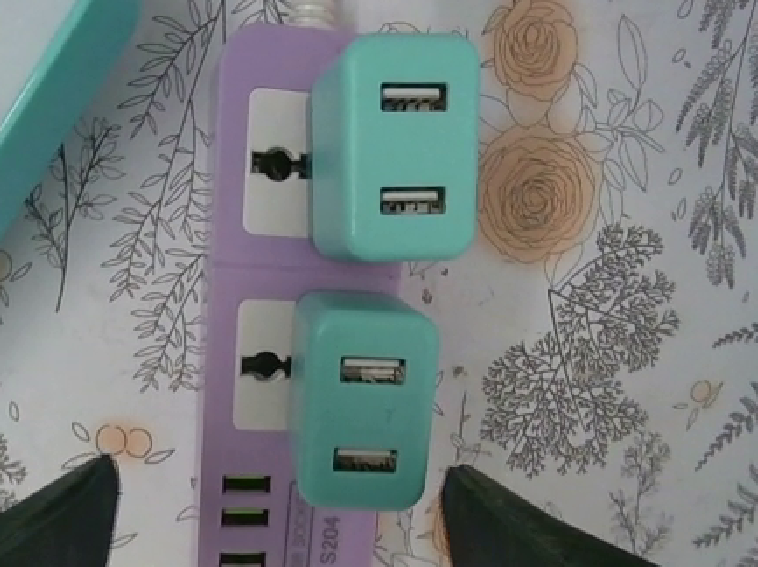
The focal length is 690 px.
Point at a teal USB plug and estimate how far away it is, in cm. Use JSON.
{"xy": [396, 104], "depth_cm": 12.3}
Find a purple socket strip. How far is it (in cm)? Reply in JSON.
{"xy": [291, 566], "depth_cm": 18.8}
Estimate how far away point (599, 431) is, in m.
0.23
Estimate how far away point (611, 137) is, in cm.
20.7
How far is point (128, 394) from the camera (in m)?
0.20
